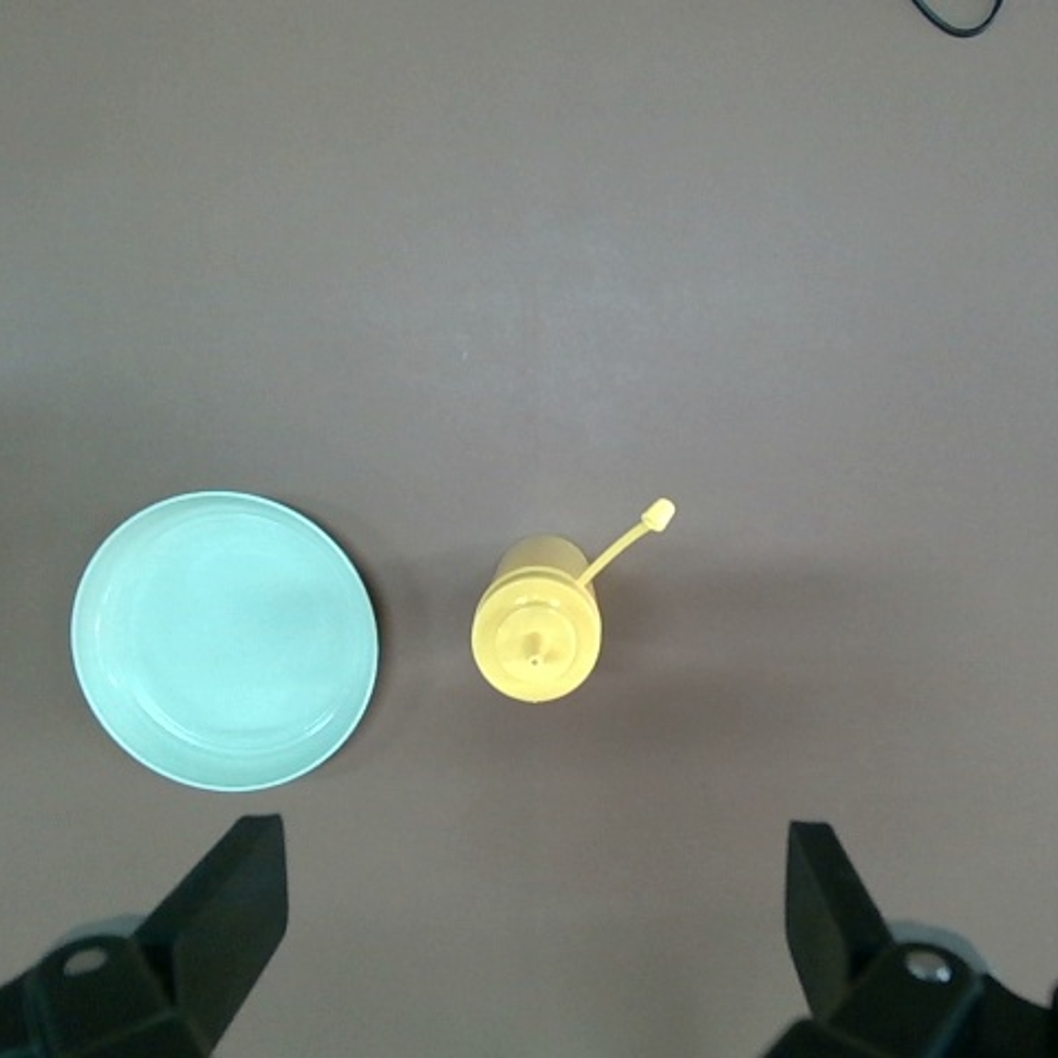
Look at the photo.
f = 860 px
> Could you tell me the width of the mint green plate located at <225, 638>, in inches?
~7.7 inches
